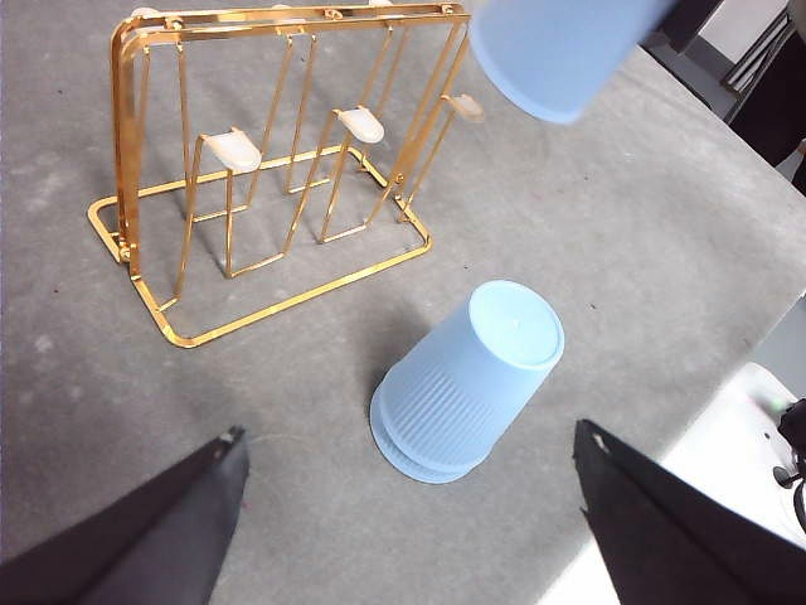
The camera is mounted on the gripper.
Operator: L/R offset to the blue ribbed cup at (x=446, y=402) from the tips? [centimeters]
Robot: right 1.8
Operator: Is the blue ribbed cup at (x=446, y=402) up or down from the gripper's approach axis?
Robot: down
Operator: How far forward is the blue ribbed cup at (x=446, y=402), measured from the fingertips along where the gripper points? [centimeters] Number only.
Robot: 17.0
